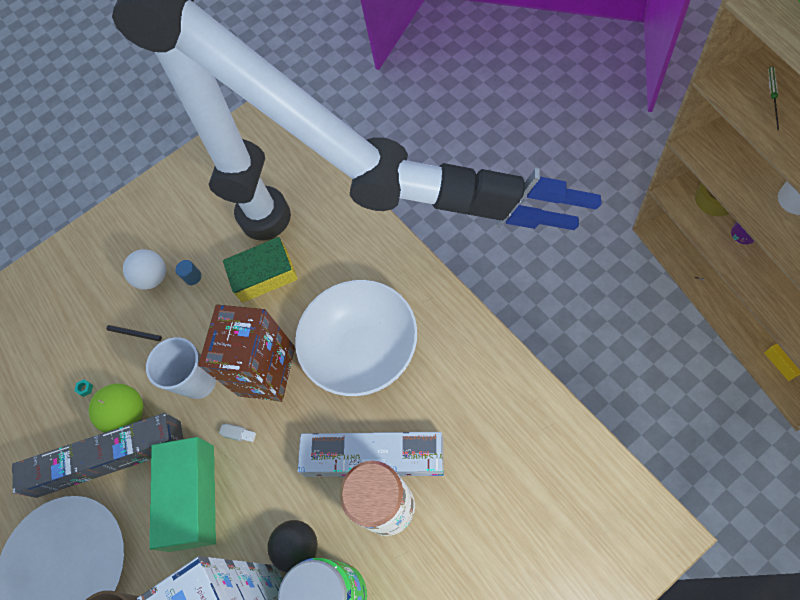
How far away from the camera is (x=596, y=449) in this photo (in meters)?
0.76

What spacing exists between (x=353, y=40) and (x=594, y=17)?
0.86 metres

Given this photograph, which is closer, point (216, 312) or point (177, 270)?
point (216, 312)

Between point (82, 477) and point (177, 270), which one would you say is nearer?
point (82, 477)

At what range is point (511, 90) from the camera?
85.24 inches

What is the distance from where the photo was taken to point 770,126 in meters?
1.27

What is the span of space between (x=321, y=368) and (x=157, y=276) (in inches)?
10.89

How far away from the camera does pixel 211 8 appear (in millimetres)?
2518

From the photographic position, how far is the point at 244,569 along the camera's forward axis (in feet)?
2.11

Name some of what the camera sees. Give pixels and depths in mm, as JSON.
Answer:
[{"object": "ball", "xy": [291, 544], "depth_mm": 707}, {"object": "box", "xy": [247, 352], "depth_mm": 728}]

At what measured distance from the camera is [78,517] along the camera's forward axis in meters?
0.80

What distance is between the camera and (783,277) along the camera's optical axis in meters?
1.56

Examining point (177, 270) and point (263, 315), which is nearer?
point (263, 315)

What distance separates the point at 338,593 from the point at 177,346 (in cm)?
37.1

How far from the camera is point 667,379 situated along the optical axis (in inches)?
67.12

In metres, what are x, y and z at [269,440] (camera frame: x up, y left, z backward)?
(-0.179, 0.166, -0.817)

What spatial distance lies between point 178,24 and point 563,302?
1434mm

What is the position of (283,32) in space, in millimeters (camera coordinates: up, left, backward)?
(1005, 438, -2414)
